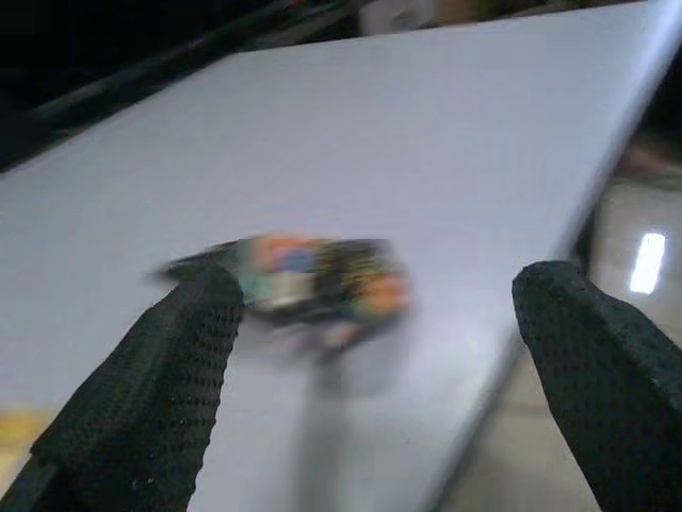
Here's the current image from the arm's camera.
[INFO] z offset the spot at pixel (297, 370) from the spot at pixel (621, 476) (inches): 4.6
[INFO] the crumpled colourful wrapper at pixel (313, 281) to the spot at pixel (385, 246) straight line (inches): 2.7
[INFO] the spot at pixel (308, 411) distance to camera (inches): 6.6
[INFO] sensor-to-crumpled colourful wrapper at pixel (313, 281) distance (inches): 7.2
